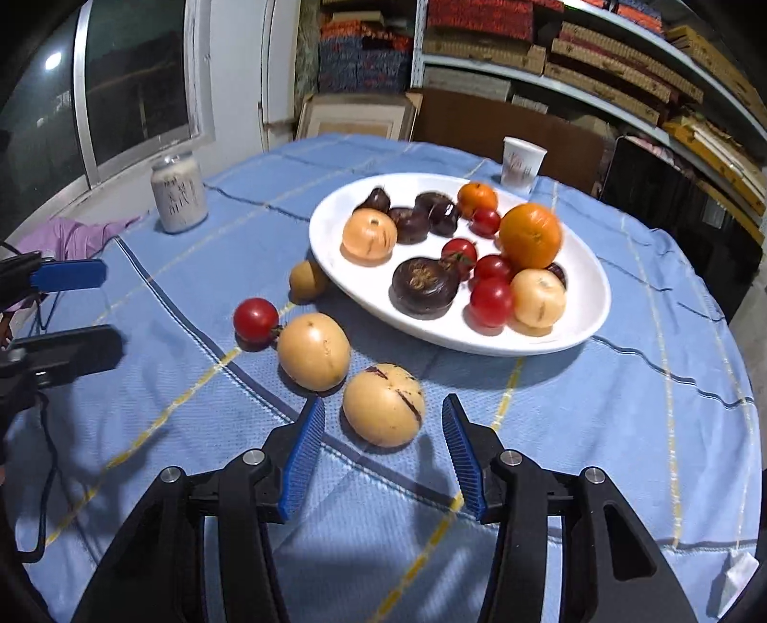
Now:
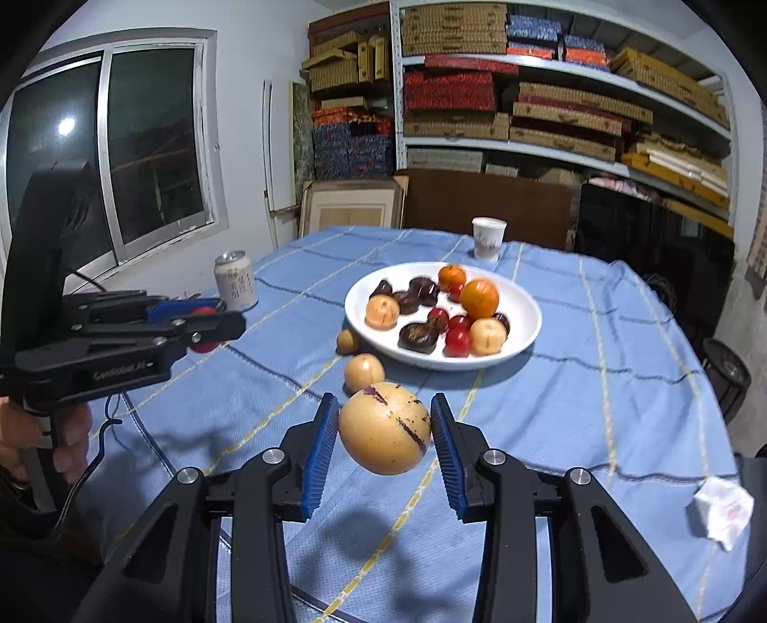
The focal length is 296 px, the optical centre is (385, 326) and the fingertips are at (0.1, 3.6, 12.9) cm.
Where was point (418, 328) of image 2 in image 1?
[428, 270]
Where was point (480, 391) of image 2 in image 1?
[517, 395]
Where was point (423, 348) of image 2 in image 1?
[432, 306]
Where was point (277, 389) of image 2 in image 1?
[191, 355]
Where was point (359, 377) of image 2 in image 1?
[306, 355]
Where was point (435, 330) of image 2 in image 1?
[454, 276]
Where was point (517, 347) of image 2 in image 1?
[582, 331]
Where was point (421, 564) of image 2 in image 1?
out of view
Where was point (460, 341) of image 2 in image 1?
[497, 302]
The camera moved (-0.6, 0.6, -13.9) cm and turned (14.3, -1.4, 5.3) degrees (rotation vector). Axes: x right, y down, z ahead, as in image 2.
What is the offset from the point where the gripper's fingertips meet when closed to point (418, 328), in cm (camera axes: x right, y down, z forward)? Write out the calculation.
Match in image 1: (428, 270)
Lens distortion: small
With the camera's turn undone = (428, 270) rotated by (-14.3, 1.4, -5.3) degrees = (433, 340)
Disparity in x = 433 − 418 = 15 px
Pixels from centre = 433 − 385 = 48 px
Depth = (focal length × move right − pixels from centre × move ahead) ÷ disparity = (296 × (-0.6) − 48 × (-13.9)) ÷ 15 = (-177.6 − (-667.2)) ÷ 15 = 489.6 ÷ 15 = 32.6 cm
Right of the camera = (x − centre x) × depth ÷ focal length = (418 − 385) × 32.6 ÷ 296 = 3.6 cm
Down from the camera = (y − centre y) × depth ÷ focal length = (328 − 326) × 32.6 ÷ 296 = 0.2 cm
Offset = (right, down, depth) − fingertips = (3.6, 0.2, 32.6) − (0.1, 3.6, 12.9) = (3.5, -3.4, 19.7) cm
Is that point where the fingertips would close? no
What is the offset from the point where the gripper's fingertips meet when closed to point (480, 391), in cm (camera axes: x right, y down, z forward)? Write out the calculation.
Match in image 1: (517, 395)
Lens distortion: small
With the camera's turn undone = (517, 395) rotated by (-14.3, 1.4, -5.3) degrees = (549, 466)
Disparity in y = 466 − 391 = 75 px
Pixels from centre = 466 − 326 = 140 px
Depth = (focal length × move down − pixels from centre × move ahead) ÷ disparity = (296 × 0.6 − 140 × (-13.9)) ÷ 75 = (177.6 − (-1946)) ÷ 75 = 2123.6 ÷ 75 = 28.3 cm
Right of the camera ≈ 9.5 cm
Down from the camera ≈ 6.6 cm
Offset = (right, down, depth) − fingertips = (9.5, 6.6, 28.3) − (0.1, 3.6, 12.9) = (9.4, 3.0, 15.4) cm
Is that point where the fingertips would close? no
